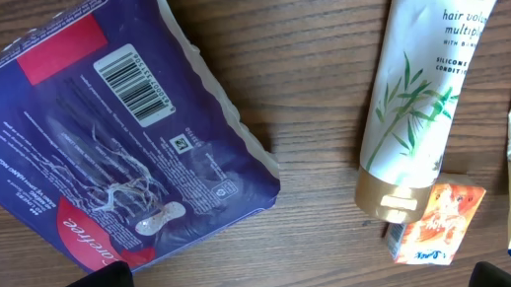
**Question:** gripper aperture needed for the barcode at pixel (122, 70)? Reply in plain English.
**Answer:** It's about 18 mm across.

